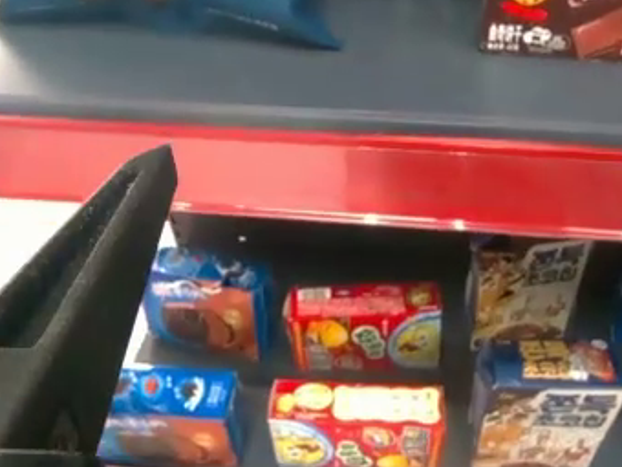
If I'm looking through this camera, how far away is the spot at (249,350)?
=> 24.8 inches
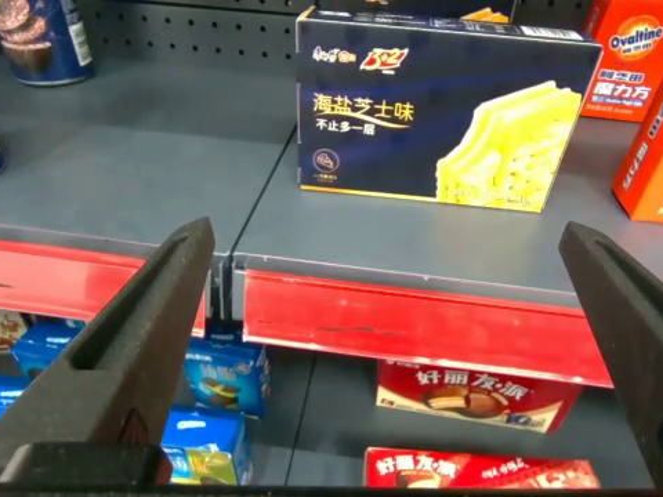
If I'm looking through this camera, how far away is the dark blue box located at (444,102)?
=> 10.9 inches
